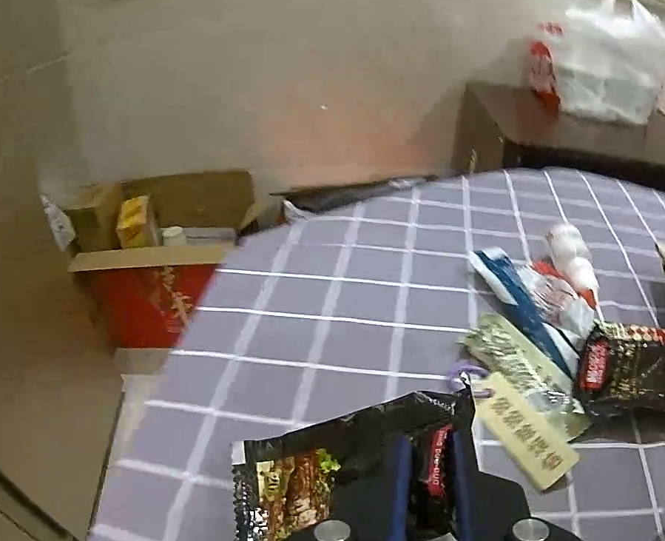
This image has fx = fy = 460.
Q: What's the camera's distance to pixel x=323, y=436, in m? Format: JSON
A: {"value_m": 0.132}
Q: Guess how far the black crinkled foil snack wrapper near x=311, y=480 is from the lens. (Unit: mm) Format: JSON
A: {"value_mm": 124}
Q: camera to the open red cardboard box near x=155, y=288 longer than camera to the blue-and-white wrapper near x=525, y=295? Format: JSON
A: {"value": true}
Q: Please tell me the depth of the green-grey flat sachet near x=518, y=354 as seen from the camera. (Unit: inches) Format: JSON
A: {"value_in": 7.5}
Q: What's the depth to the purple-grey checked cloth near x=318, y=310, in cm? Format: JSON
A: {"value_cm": 23.5}
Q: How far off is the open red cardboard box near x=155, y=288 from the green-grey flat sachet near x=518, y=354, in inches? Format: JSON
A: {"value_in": 38.9}
